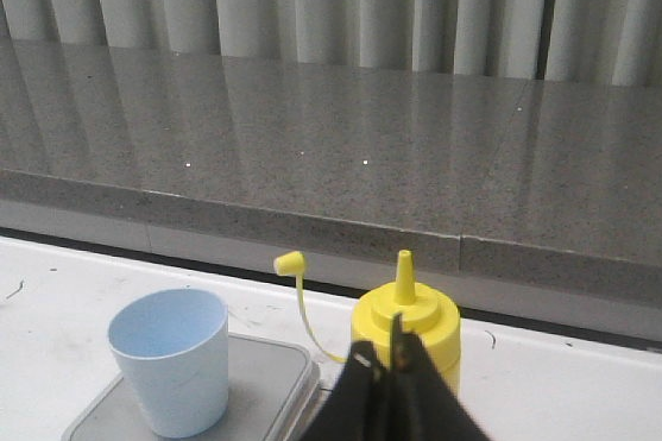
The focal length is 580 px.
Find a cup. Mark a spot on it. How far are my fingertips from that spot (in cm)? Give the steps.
Where the fingertips would meet: at (391, 383), depth: about 11.7 cm
Cup: at (168, 338), depth: about 41.6 cm
Forward = object depth - fingertip depth = 41.6 - 11.7 = 29.9 cm
Right of the fingertips: about -15.0 cm
Down from the fingertips: about 4.9 cm
Distance = sqrt(forward^2 + right^2 + down^2) = sqrt(29.9^2 + (-15.0)^2 + 4.9^2) = 33.8 cm
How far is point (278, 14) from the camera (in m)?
1.22
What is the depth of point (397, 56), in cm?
118.0
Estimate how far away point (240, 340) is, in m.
0.50
